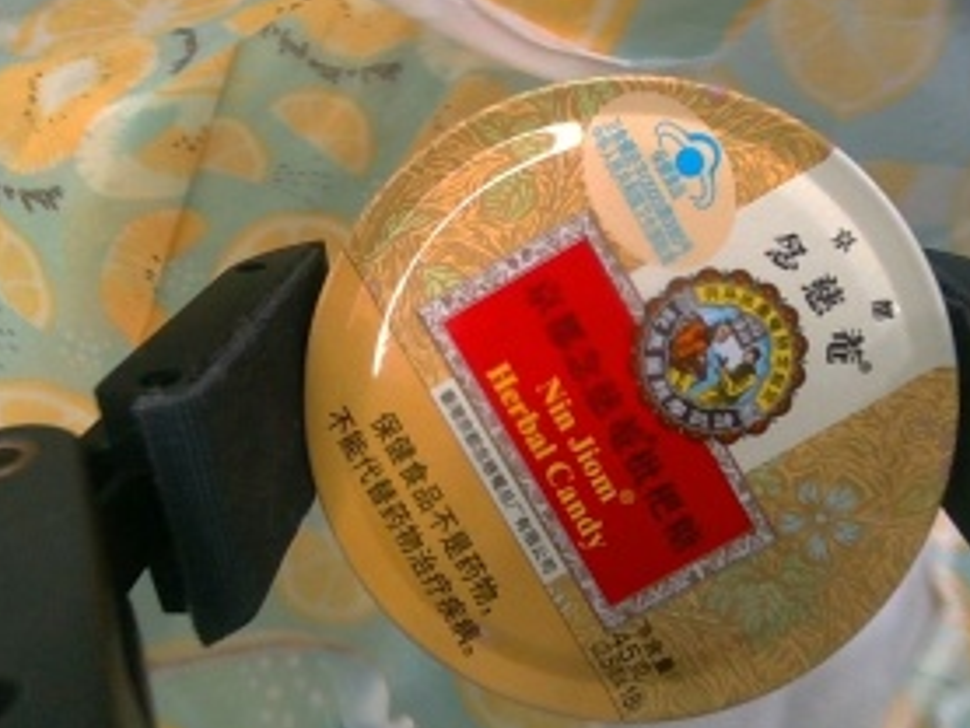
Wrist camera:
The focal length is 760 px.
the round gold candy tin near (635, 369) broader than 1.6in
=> Yes.
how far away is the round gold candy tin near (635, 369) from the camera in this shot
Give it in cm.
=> 7.2
